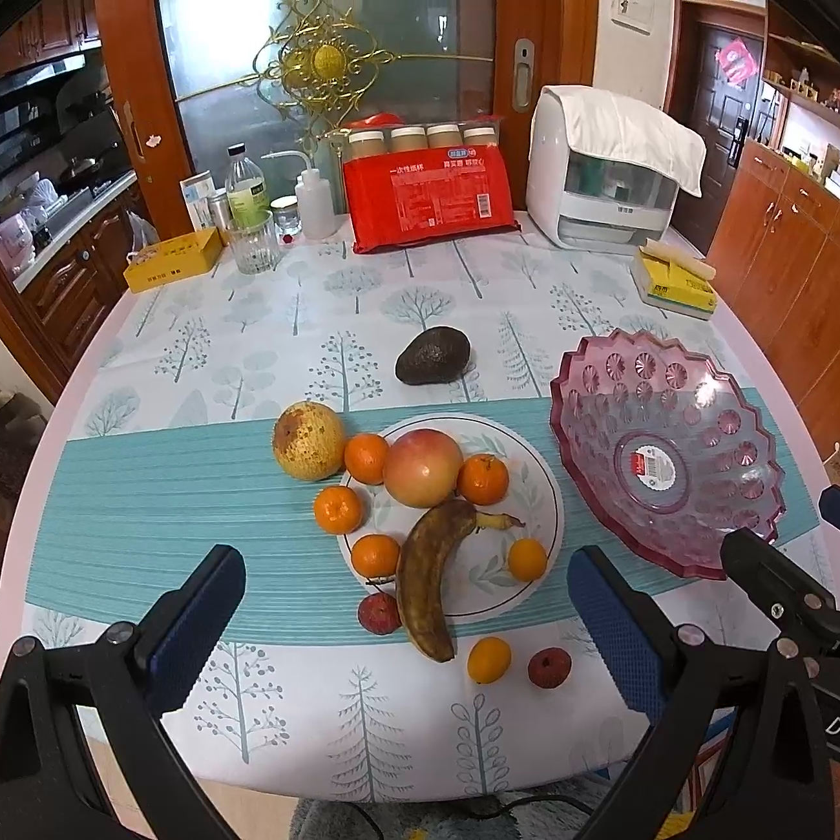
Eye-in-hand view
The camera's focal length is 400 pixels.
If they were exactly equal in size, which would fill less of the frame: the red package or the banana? the red package
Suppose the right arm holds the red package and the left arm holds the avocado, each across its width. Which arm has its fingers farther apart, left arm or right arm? right arm
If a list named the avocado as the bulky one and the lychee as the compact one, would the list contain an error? no
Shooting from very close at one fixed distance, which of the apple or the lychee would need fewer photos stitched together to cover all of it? the lychee
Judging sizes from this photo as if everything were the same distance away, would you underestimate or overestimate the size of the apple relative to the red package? overestimate
